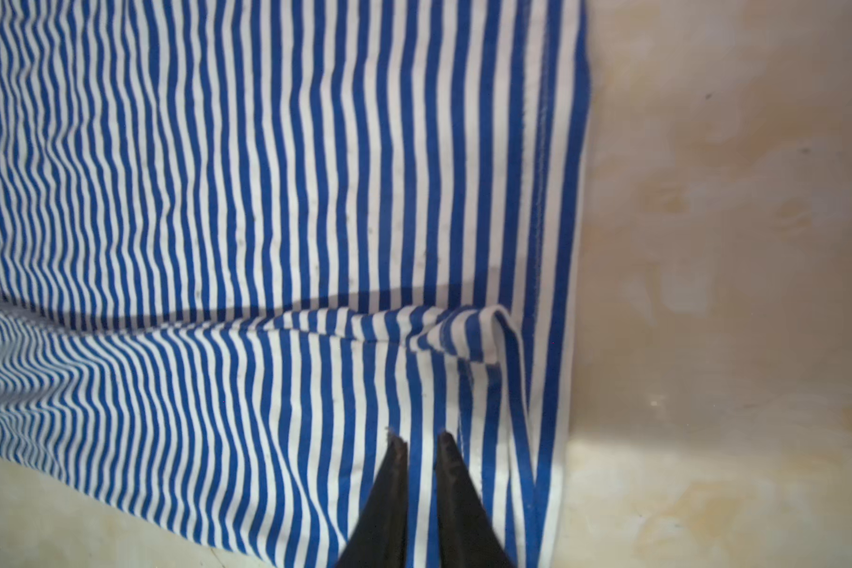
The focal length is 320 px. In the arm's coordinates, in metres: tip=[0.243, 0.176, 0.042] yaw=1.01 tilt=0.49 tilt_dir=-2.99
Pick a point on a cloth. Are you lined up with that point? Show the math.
Cloth: at (279, 190)
Going straight down, the gripper lands at: (436, 415)
Offset right in the image: about -0.070 m
Offset up in the image: about 0.078 m
Image right, in the arm's axes = (cos(yaw), sin(yaw)) = (cos(1.01), sin(1.01)) = (0.532, 0.847)
Image up, in the arm's axes = (-sin(yaw), cos(yaw)) = (-0.847, 0.532)
Move = offset right * image right + offset up * image up = -0.070 * (0.532, 0.847) + 0.078 * (-0.847, 0.532) = (-0.103, -0.018) m
Target = tip + move = (0.243, 0.176) + (-0.103, -0.018) = (0.140, 0.158) m
Distance to move = sqrt((-0.103)^2 + (-0.018)^2) = 0.105 m
Lined up (within 0.02 m)? 0.105 >= 0.02, so no
